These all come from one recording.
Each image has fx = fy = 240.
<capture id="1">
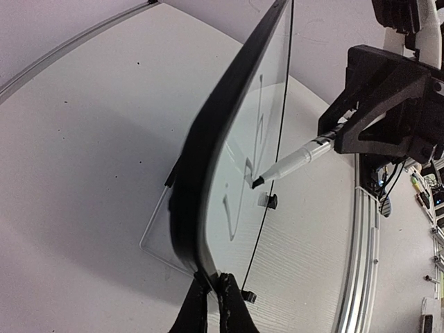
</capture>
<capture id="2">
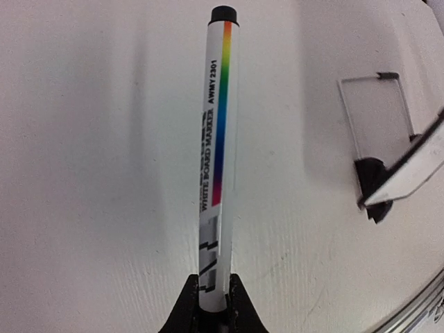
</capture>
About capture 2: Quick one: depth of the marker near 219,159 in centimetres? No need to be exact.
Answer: 7 centimetres
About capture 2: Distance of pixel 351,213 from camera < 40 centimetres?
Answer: Yes
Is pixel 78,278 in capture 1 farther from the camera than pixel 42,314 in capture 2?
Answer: Yes
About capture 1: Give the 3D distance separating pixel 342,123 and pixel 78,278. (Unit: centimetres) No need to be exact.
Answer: 31 centimetres
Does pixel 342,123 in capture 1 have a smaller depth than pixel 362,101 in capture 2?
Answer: Yes
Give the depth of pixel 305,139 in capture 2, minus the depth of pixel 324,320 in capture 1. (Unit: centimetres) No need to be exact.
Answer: -9 centimetres
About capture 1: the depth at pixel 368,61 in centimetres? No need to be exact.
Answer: 13 centimetres
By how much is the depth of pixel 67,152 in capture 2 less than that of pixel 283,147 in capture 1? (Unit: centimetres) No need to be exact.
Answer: 30 centimetres
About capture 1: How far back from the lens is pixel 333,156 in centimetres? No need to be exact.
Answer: 53 centimetres
